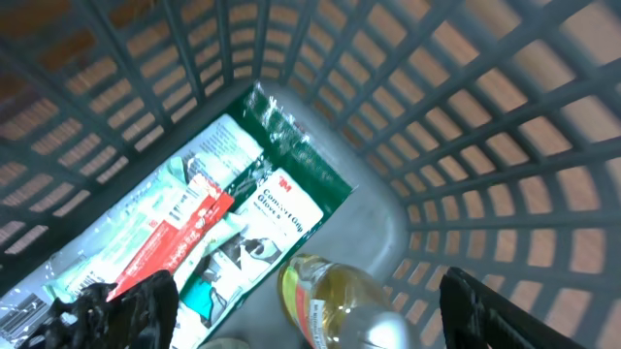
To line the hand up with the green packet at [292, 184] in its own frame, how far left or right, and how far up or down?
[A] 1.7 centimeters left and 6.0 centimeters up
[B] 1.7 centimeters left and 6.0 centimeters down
[B]
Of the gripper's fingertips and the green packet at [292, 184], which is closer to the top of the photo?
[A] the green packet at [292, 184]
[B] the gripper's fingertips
[A]
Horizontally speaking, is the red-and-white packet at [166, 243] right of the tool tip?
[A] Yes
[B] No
[B]
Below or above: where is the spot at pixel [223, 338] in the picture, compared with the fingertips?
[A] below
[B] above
[A]
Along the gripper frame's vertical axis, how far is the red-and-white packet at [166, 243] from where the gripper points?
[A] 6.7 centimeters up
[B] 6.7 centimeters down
[B]
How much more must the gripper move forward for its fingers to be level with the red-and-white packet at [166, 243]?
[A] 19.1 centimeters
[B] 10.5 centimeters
[B]
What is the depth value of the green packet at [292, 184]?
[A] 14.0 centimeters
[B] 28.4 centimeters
[B]
